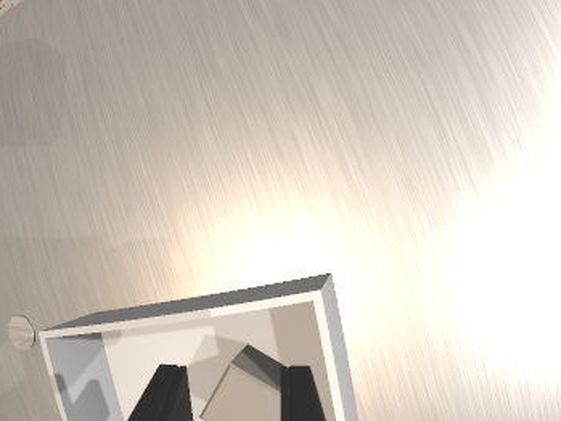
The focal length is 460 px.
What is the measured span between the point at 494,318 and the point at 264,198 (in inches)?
4.86

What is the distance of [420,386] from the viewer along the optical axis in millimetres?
201

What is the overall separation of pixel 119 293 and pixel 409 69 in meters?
0.185

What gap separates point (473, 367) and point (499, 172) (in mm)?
92

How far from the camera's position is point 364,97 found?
0.207 metres

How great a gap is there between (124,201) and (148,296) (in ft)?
0.169

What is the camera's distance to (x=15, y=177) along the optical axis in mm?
246

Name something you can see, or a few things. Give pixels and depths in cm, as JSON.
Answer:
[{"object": "block", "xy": [246, 399], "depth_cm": 18.1}, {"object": "coin", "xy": [21, 333], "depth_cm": 24.3}, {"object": "tray", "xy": [206, 346], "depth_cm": 21.8}]

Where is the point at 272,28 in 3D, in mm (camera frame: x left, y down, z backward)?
(3, -91, -216)

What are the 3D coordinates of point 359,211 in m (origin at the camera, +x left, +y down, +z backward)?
(-0.036, 0.000, -0.207)

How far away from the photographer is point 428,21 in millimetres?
201

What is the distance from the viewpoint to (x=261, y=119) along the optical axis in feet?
0.710

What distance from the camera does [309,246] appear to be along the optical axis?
21.2 centimetres

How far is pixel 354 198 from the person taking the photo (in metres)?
0.208

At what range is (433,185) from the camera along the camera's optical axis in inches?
7.90
